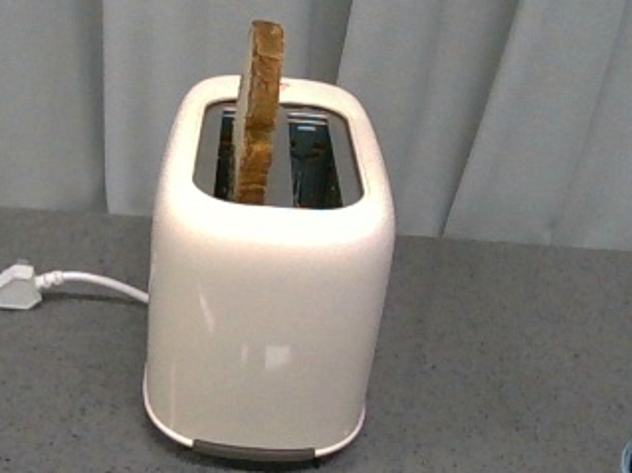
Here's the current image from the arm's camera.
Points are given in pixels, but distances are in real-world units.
**What distance separates point (x=147, y=373) from point (x=419, y=333)? Roughly is fine.**
23 cm

**I want to know how far point (x=567, y=133) is from point (x=82, y=244). Roughly is fine.**
41 cm

**What is the distance between the camera and point (x=82, y=244)? Roughly is fine.**
65 cm

**Depth of point (x=567, y=133) from the viewer? Roughly is fine.**
68 cm

**what is distance of point (x=0, y=28) to the camera
Roughly is fine.**
62 cm

**What distance is there between point (x=563, y=32) and point (x=0, y=28)? Roughly is fine.**
44 cm

